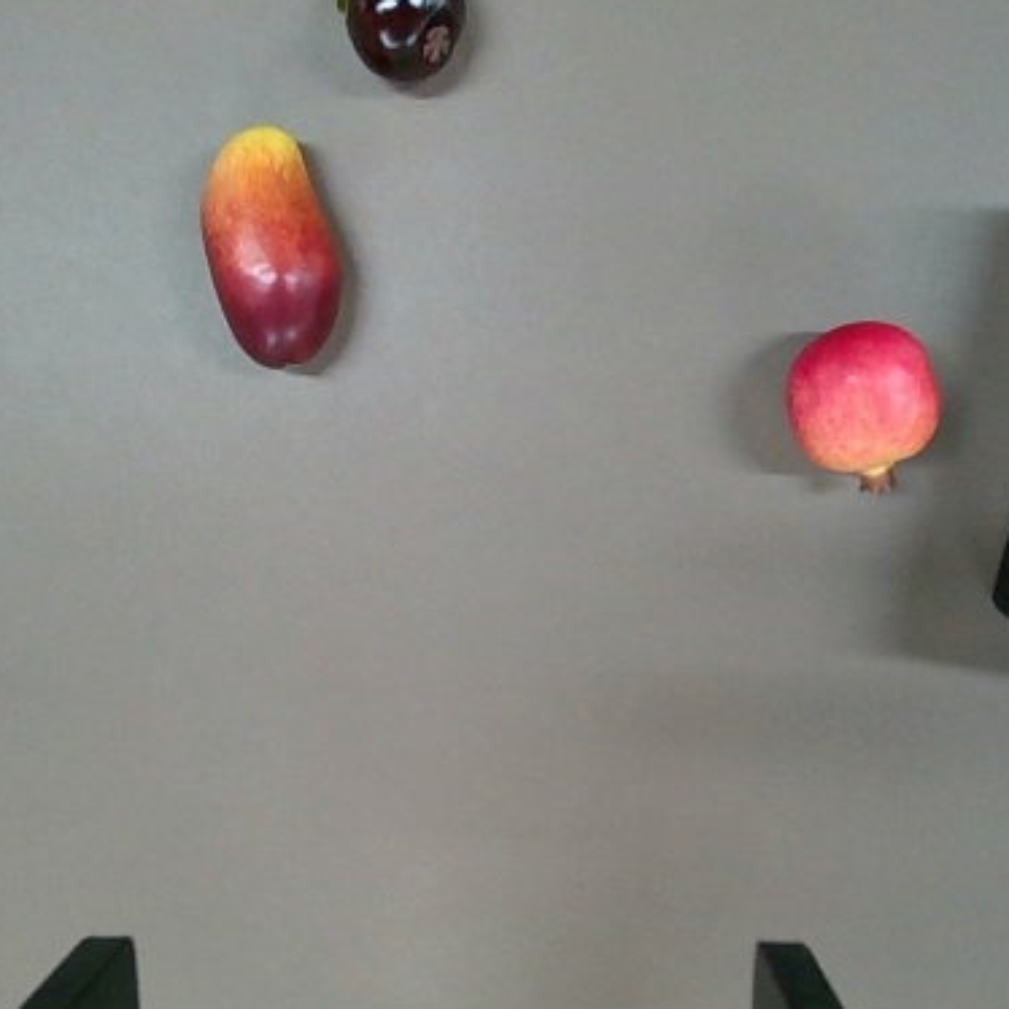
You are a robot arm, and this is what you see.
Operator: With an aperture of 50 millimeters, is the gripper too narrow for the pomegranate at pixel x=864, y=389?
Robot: yes
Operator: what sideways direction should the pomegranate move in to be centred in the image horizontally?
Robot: left
